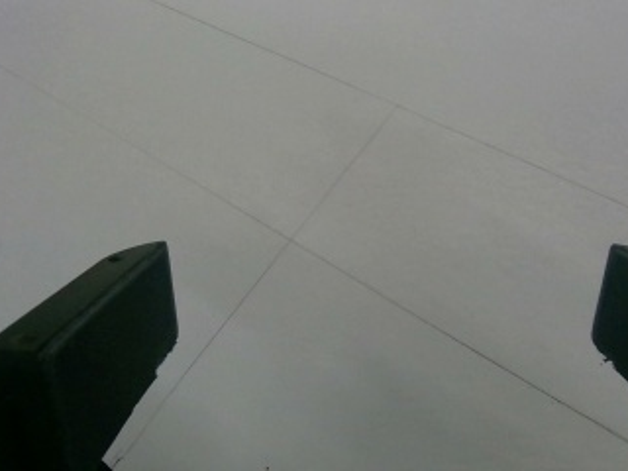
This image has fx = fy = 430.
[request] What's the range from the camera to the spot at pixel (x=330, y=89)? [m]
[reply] 0.232 m
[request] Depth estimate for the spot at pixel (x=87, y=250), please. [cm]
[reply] 20.5 cm
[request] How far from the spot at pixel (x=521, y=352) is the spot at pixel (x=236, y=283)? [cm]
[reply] 11.9 cm
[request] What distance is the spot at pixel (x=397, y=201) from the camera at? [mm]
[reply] 195 mm
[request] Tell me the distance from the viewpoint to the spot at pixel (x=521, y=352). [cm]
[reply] 15.9 cm
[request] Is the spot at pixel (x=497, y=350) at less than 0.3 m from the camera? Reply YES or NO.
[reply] YES
